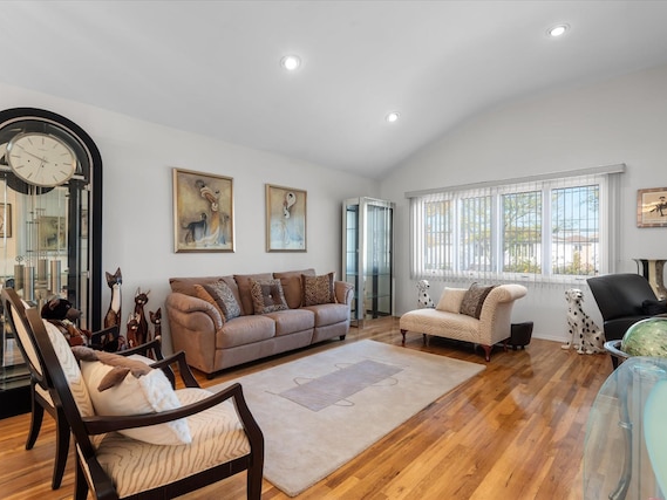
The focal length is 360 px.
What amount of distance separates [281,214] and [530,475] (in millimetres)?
4092

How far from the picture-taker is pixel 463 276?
5602mm

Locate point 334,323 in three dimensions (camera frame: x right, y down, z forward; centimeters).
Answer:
(2, 95, 465)

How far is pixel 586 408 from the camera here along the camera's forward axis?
2716 mm

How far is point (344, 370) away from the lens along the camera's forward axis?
3.61 meters

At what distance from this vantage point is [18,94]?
305 centimetres

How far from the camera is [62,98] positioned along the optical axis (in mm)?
3286

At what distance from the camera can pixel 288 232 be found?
5.28m

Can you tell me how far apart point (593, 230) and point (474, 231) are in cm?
153

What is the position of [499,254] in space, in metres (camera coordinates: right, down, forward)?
(2.46, 0.07, 5.24)

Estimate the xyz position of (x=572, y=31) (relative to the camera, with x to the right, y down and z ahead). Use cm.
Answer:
(240, -219, 353)

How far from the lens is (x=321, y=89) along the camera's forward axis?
13.1 ft

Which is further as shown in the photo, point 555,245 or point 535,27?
point 555,245

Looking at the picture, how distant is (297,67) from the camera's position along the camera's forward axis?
3.58m

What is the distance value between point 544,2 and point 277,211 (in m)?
3.70

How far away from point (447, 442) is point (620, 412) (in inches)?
54.5

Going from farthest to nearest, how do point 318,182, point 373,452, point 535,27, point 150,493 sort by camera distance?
point 318,182, point 535,27, point 373,452, point 150,493

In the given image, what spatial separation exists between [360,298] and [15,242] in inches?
165

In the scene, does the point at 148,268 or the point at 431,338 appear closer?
the point at 148,268

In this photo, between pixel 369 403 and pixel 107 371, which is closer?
pixel 107 371

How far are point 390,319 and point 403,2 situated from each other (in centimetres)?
469

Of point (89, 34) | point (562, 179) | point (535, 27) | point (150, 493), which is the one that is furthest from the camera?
point (562, 179)

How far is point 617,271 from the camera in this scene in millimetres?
4312
